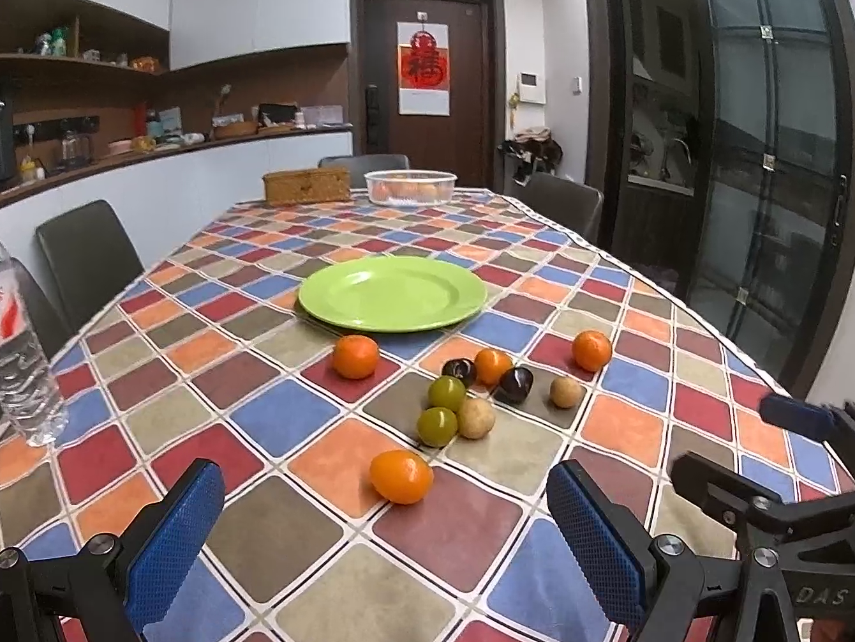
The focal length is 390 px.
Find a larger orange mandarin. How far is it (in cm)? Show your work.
Pixel: (398, 474)
Opposite edges: (373, 458), (426, 492)
Size in the image = √((426 − 373)² + (492 − 458)²) = 63 px
True size ≈ 3.7 cm
Distance = focal length × true size ÷ size in the image = 390 × 3.7 ÷ 63 = 22.9 cm
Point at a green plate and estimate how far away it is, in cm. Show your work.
Pixel: (374, 292)
Opposite edges: (298, 293), (486, 293)
Size in the image = 486 − 298 = 188 px
True size ≈ 21.9 cm
Distance = focal length × true size ÷ size in the image = 390 × 21.9 ÷ 188 = 45.4 cm
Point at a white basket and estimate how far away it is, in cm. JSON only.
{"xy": [402, 188], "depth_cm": 97.7}
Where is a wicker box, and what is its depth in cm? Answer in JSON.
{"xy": [317, 183], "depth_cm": 105.9}
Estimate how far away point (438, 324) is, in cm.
38.0
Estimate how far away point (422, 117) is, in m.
2.266
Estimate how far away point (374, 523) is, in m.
0.214
